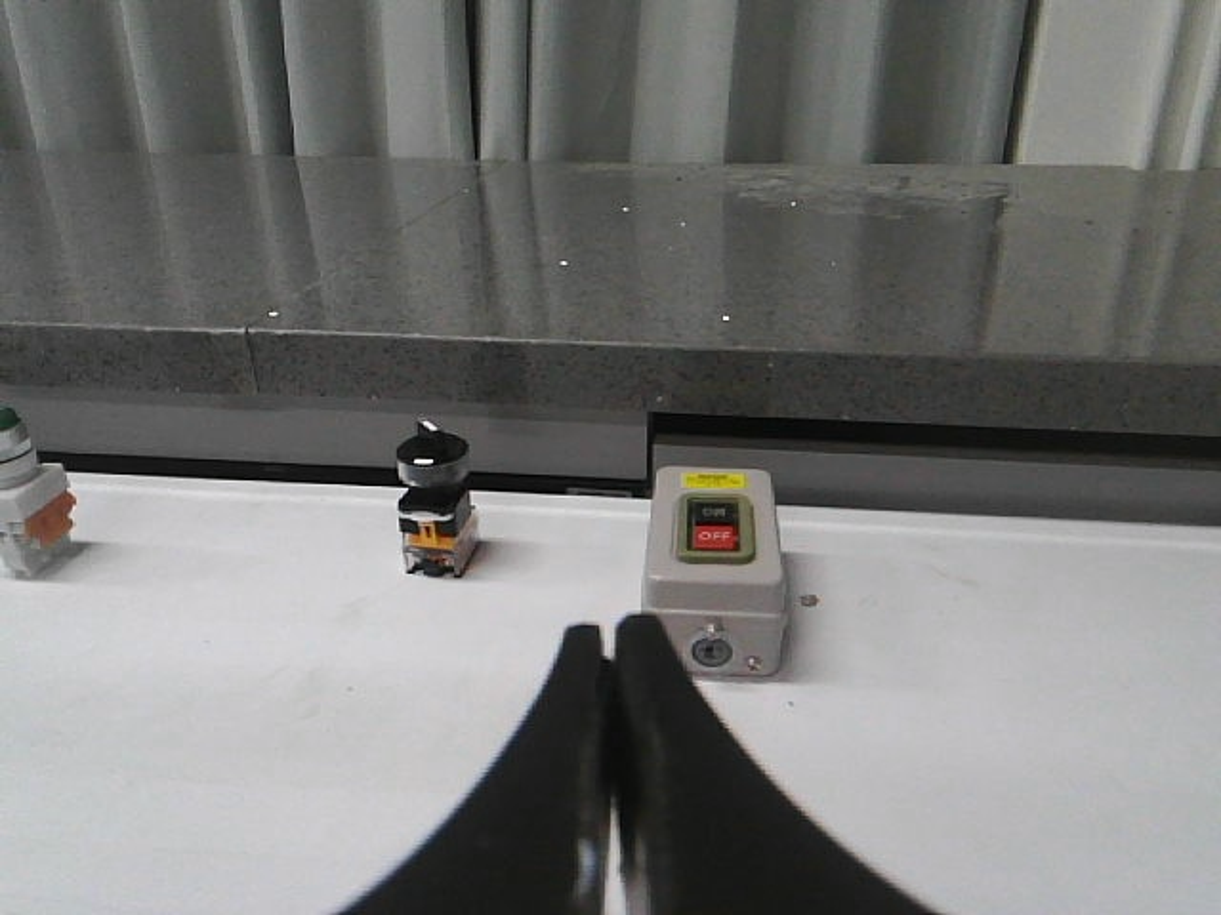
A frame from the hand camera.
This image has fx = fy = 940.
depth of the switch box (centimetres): 38.5
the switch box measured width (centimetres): 5.8
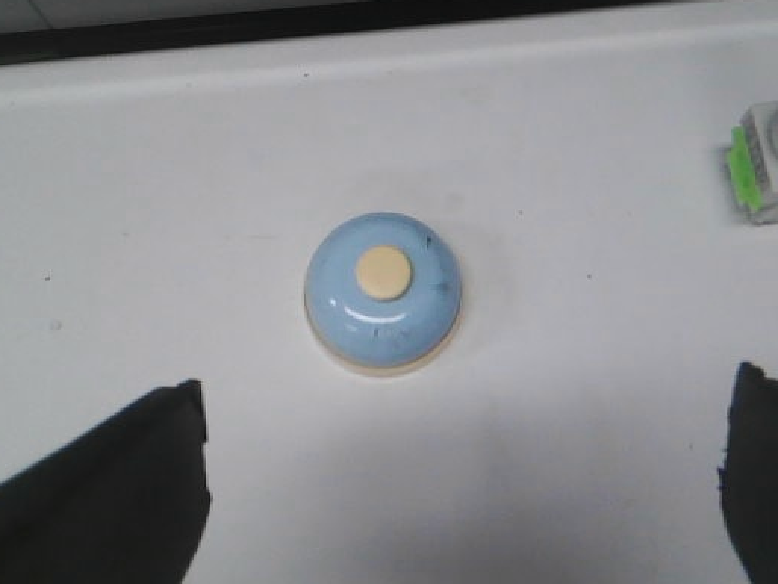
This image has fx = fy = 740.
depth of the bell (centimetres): 26.5
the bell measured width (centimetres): 5.9
